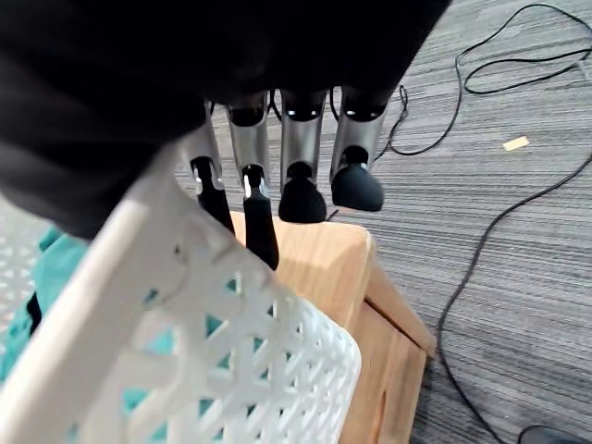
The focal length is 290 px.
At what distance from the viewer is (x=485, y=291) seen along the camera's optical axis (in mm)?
645

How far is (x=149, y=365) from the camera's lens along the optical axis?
0.225ft

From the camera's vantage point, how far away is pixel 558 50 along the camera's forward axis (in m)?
0.81

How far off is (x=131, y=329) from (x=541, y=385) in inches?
29.36

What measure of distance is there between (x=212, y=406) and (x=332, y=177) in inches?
3.59

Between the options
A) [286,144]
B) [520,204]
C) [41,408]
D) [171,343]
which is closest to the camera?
[41,408]

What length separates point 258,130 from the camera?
119 millimetres

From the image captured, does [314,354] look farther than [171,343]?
Yes

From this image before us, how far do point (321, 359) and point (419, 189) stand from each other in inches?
30.55

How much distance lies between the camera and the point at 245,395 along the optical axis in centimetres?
9.5

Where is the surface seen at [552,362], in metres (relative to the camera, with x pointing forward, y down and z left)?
(0.549, 0.235, -0.501)

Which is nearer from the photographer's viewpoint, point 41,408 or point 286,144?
point 41,408

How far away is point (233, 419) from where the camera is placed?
9.2 cm

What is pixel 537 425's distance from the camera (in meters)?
0.52

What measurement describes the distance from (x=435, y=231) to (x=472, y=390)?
36.2 cm

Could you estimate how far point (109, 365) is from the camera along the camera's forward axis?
0.06 meters

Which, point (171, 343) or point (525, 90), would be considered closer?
point (171, 343)

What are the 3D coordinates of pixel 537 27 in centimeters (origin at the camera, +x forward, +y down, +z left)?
(85.0, -63.1, -74.1)

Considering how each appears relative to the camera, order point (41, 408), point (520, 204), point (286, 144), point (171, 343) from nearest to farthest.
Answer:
point (41, 408)
point (171, 343)
point (286, 144)
point (520, 204)

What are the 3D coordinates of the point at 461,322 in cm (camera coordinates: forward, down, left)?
(64.2, 18.5, -37.9)

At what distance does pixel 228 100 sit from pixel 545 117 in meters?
1.00

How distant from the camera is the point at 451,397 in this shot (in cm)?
60.2
